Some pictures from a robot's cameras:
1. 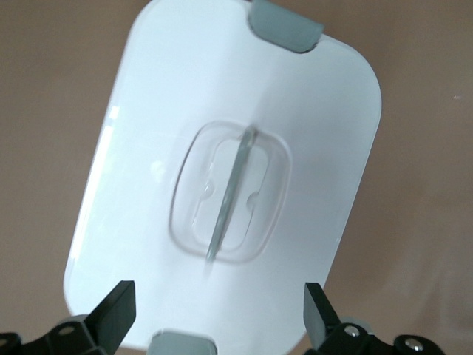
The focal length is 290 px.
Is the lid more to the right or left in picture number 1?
left

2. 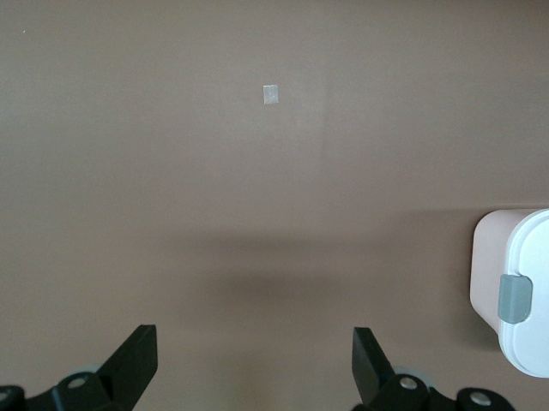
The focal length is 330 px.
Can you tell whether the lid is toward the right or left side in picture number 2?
right

